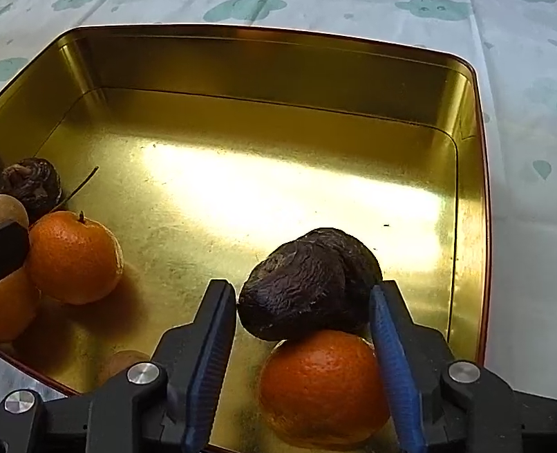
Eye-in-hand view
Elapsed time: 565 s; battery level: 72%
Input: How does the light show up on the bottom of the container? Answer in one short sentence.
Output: It makes a bright, glaring reflection on the shiny metal.
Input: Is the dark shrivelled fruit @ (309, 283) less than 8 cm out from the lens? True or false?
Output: false
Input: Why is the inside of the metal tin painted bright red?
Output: The inside of the tin isn't red; it is a shiny gold colour.
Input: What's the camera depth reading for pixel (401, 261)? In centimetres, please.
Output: about 17.3 cm
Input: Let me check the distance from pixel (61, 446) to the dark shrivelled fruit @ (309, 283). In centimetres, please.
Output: about 7.9 cm
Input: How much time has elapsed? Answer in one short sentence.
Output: The elapsed time is 565 s.
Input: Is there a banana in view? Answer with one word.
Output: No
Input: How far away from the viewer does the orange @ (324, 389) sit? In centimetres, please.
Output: about 11.0 cm
